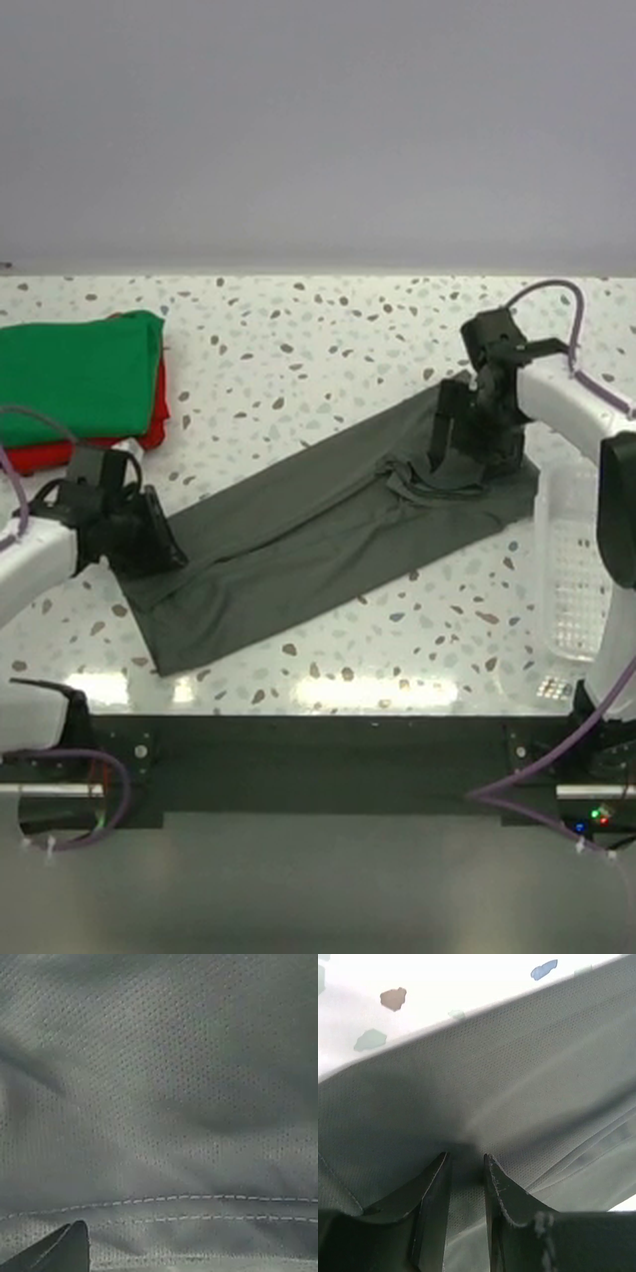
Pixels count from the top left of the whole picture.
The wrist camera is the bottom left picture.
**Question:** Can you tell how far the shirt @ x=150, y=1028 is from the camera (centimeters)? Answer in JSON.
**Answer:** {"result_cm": 15.3}

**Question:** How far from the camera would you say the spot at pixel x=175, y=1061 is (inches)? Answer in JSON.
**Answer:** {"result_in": 6.2}

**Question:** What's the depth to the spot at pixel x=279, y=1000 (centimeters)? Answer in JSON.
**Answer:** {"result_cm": 14.2}

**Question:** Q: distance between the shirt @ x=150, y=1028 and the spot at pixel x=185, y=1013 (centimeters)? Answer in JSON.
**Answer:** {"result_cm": 1.0}

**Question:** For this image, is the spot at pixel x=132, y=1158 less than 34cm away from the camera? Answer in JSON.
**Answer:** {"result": true}

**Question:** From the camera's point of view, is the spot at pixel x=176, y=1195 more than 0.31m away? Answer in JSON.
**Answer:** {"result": false}

